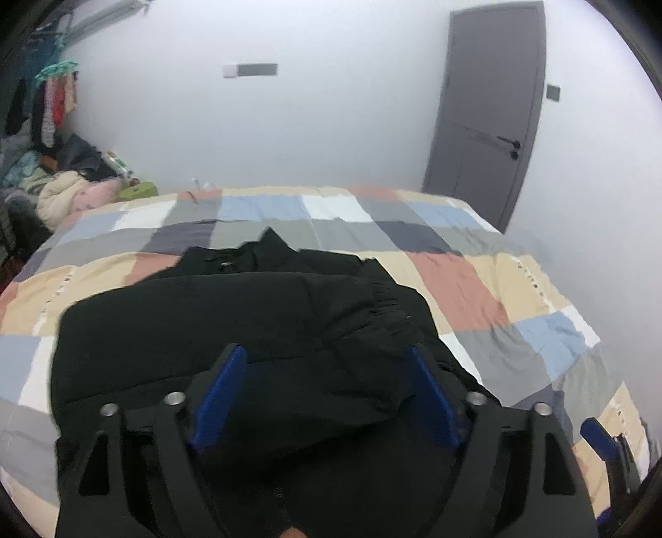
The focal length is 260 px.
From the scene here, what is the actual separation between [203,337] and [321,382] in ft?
0.330

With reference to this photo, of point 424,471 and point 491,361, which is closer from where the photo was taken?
point 424,471

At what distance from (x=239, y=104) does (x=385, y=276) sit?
5.060 feet

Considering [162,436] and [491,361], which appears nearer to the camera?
[162,436]

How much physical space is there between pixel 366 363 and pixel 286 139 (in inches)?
66.48

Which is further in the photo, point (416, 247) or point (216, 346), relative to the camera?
point (416, 247)

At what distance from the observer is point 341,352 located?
19.6 centimetres

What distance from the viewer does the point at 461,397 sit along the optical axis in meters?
0.071

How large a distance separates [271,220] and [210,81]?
1.320m

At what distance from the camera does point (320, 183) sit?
70.01 inches

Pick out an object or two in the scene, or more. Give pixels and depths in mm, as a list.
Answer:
- bulky black padded jacket (231, 323): 199 mm
- checked patchwork bedspread (476, 285): 508 mm

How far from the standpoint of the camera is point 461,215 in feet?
2.666

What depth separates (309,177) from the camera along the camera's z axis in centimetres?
173.0

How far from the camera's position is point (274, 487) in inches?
6.86

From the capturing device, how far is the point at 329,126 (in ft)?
4.969

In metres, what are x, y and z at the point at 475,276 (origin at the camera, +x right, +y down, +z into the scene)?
(0.362, -0.004, 0.536)

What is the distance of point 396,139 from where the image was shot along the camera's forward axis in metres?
1.646

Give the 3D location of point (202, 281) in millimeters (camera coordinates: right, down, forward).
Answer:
(-114, 3, 217)
